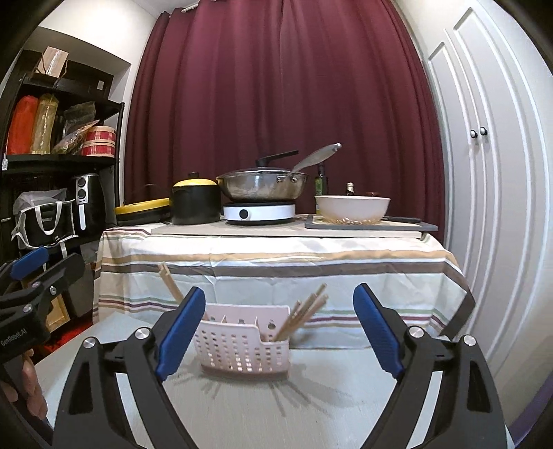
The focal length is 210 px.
Input: Work out whether the point at (x=325, y=324) or the point at (x=243, y=327) is the more distant one.
Output: point at (x=325, y=324)
Input: Work out whether the point at (x=238, y=405) or the point at (x=414, y=180) is the more distant one.
Output: point at (x=414, y=180)
Input: Work out whether the point at (x=434, y=282) or the point at (x=120, y=174) is the more distant one.
Output: point at (x=120, y=174)
